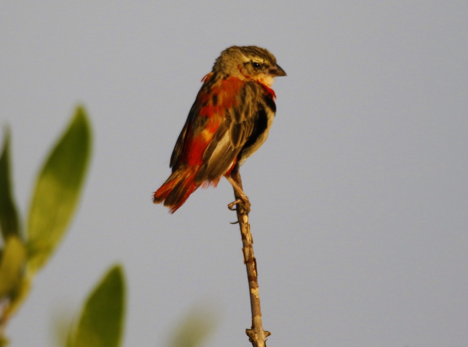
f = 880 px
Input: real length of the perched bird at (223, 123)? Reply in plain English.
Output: Lengthwise, the perched bird at (223, 123) comes in at around 12.0 centimeters.
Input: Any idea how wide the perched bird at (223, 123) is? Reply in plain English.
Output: The estimated width of the perched bird at (223, 123) is 5.0 centimeters.
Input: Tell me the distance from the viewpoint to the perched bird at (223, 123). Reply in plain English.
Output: The depth of the perched bird at (223, 123) is 55.3 centimeters.
